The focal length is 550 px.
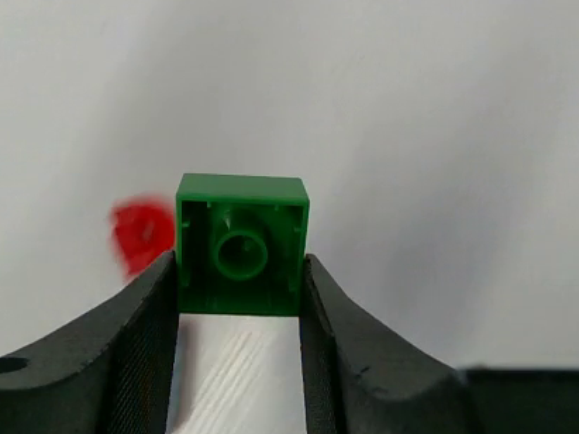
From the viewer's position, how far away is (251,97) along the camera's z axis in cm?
36.3

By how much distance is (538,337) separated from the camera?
33.2 centimetres

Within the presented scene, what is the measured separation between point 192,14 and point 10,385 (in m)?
0.35

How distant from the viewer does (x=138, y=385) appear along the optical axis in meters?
0.10

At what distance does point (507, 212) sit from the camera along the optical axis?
0.34 m

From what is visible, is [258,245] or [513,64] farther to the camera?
[513,64]

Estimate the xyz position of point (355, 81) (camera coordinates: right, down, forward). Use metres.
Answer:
(0.043, -0.090, 0.363)

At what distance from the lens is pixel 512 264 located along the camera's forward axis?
1.113 feet

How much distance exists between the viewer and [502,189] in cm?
34.7

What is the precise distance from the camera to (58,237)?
351 millimetres

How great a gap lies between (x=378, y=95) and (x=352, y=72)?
0.02 meters

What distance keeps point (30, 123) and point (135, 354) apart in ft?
1.06

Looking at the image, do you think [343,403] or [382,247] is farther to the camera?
[382,247]

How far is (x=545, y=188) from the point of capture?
346mm

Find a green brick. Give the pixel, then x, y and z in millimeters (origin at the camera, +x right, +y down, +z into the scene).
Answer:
(243, 245), at (-12, 7, 137)

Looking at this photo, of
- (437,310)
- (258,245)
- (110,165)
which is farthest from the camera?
(110,165)

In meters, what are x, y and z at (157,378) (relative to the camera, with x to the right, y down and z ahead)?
(-0.027, 0.033, 0.112)

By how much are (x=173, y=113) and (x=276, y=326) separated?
154 millimetres
